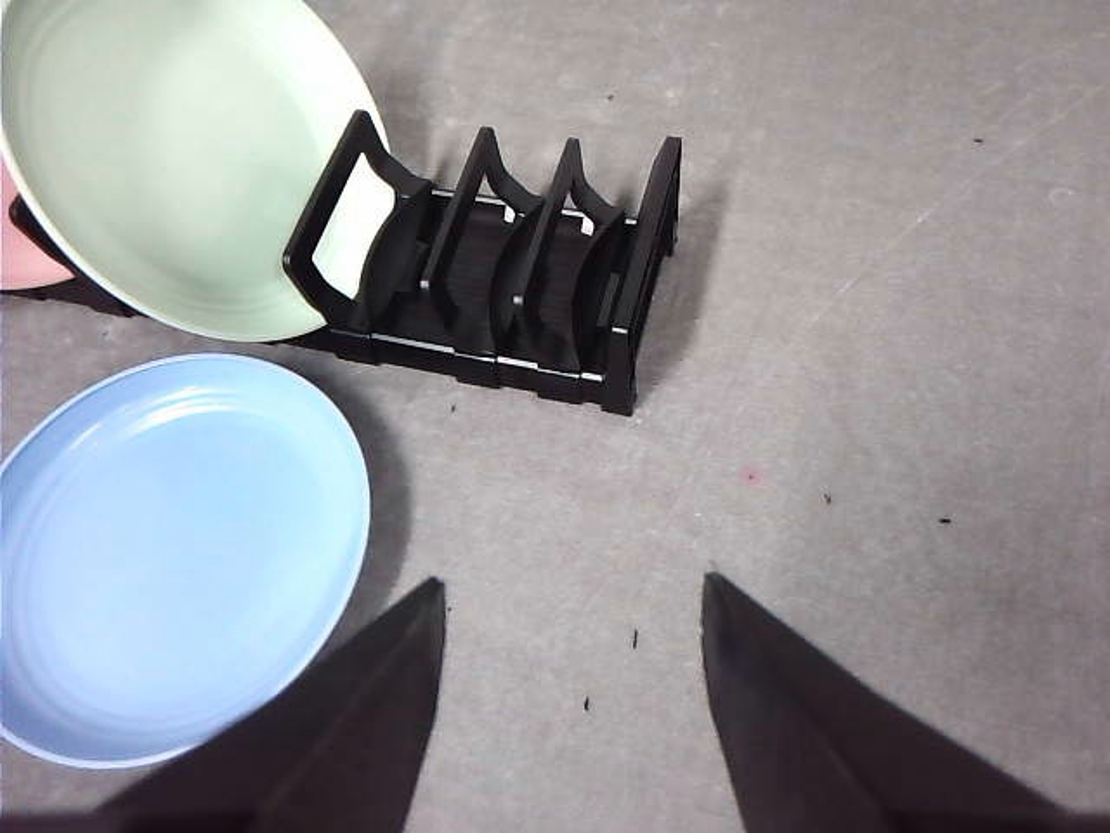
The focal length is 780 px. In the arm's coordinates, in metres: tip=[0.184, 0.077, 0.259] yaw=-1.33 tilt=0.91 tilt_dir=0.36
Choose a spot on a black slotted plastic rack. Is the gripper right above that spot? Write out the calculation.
Black slotted plastic rack: pixel (503, 252)
Where the gripper would land: (650, 774)
Error right in the picture ≈ -0.066 m
Error up in the picture ≈ 0.253 m
Picture right, in the arm's axes = (cos(yaw), sin(yaw)) = (cos(-1.33), sin(-1.33)) = (0.238, -0.971)
Picture up, in the arm's axes = (-sin(yaw), cos(yaw)) = (0.971, 0.238)
Move = error right * picture right + error up * picture up = -0.066 * (0.238, -0.971) + 0.253 * (0.971, 0.238) = (0.230, 0.124) m
Goal = tip + move = (0.184, 0.077) + (0.230, 0.124) = (0.414, 0.201) m
Distance to move = sqrt(0.230^2 + 0.124^2) = 0.261 m
Lined up (within 0.02 m)? 0.261 >= 0.02, so no
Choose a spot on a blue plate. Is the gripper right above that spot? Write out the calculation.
Blue plate: pixel (186, 516)
Where the gripper would land: (650, 774)
Error right in the picture ≈ -0.225 m
Error up in the picture ≈ 0.116 m
Picture right, in the arm's axes = (cos(yaw), sin(yaw)) = (cos(-1.33), sin(-1.33)) = (0.238, -0.971)
Picture up, in the arm's axes = (-sin(yaw), cos(yaw)) = (0.971, 0.238)
Move = error right * picture right + error up * picture up = -0.225 * (0.238, -0.971) + 0.116 * (0.971, 0.238) = (0.059, 0.246) m
Goal = tip + move = (0.184, 0.077) + (0.059, 0.246) = (0.243, 0.323) m
Distance to move = sqrt(0.059^2 + 0.246^2) = 0.253 m
Lined up (within 0.02 m)? 0.253 >= 0.02, so no
